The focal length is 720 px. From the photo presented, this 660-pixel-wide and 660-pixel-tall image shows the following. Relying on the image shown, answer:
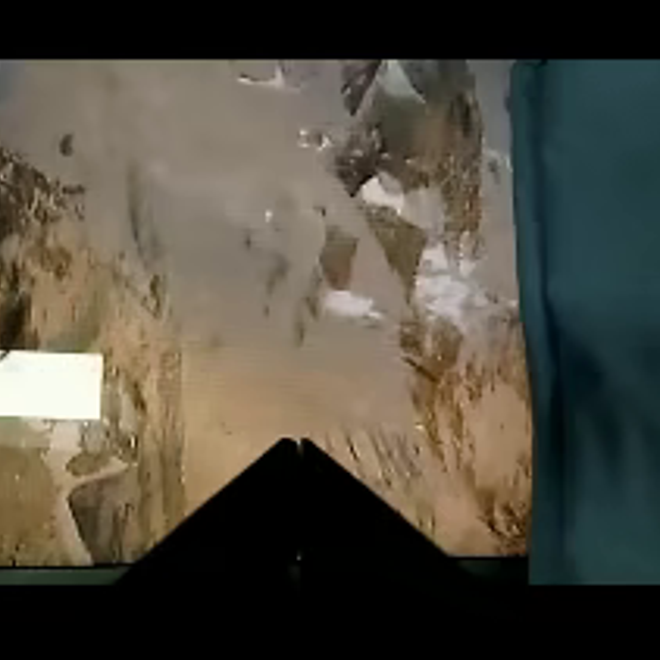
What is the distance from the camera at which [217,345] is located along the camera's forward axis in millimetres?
347

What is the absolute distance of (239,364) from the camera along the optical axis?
1.142ft

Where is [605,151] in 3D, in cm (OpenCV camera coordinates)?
(13.1, -8.5, 35.8)

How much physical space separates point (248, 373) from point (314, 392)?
1.32 inches

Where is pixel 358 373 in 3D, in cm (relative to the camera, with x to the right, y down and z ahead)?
(1.4, 2.2, 35.3)

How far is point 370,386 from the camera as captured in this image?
13.92 inches

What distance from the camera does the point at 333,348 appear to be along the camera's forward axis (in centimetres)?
35.3

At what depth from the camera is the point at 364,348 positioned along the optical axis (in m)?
0.355

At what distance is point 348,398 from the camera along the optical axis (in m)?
0.352

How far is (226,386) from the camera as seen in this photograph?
347 millimetres

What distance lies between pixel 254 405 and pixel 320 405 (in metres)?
0.032

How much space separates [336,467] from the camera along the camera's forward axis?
0.145 meters

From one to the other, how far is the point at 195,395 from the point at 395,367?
3.90 inches

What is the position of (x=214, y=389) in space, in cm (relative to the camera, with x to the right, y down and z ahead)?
(-5.6, 2.9, 34.6)

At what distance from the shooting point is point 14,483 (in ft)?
1.098
